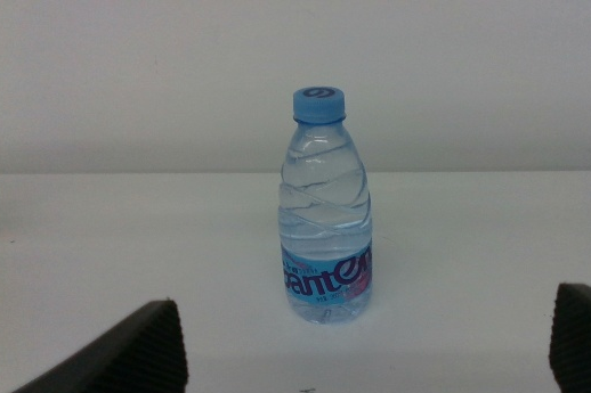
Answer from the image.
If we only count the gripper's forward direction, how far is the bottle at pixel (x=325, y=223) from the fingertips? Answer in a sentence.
Along the tool axis, the bottle at pixel (x=325, y=223) sits beyond the tool tip by 7.6 in.
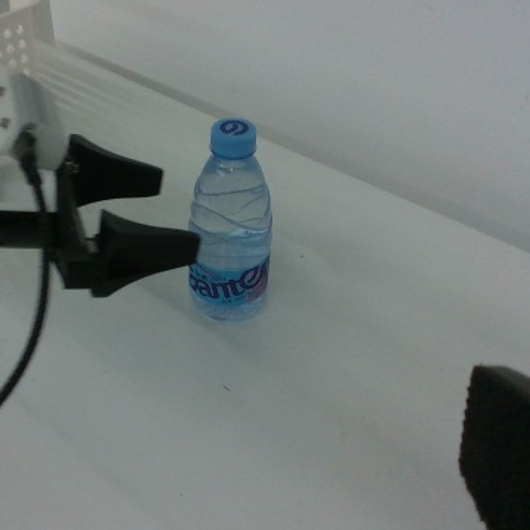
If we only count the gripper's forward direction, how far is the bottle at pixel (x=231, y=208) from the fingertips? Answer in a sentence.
Along the tool axis, the bottle at pixel (x=231, y=208) sits beyond the tool tip by 14.1 in.
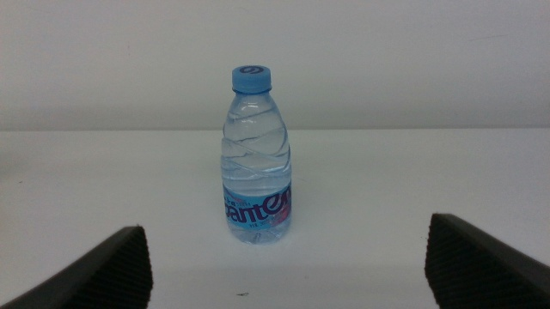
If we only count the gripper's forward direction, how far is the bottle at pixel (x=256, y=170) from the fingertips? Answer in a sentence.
Along the tool axis, the bottle at pixel (x=256, y=170) sits beyond the tool tip by 7.6 in.
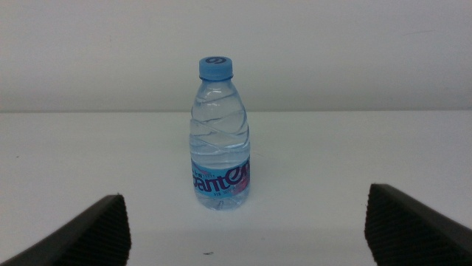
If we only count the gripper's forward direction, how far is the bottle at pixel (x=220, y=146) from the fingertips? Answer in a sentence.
Along the tool axis, the bottle at pixel (x=220, y=146) sits beyond the tool tip by 7.6 in.
